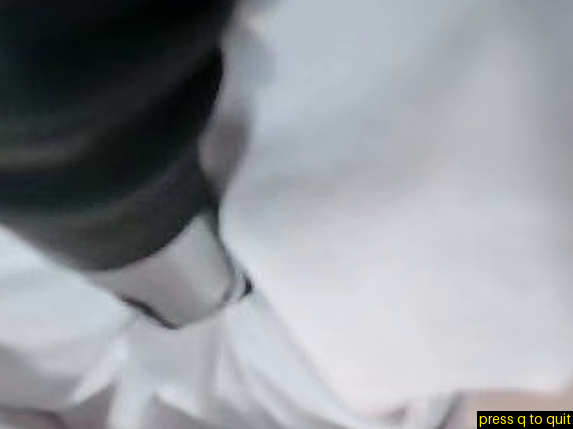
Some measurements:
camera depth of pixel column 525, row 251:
98 millimetres.
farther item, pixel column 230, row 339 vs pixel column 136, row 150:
Pixel column 230, row 339.
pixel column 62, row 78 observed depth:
68 millimetres.
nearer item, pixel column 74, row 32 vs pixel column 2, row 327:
Pixel column 74, row 32.
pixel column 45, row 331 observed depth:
132 millimetres.
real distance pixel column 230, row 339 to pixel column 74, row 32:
72 millimetres.
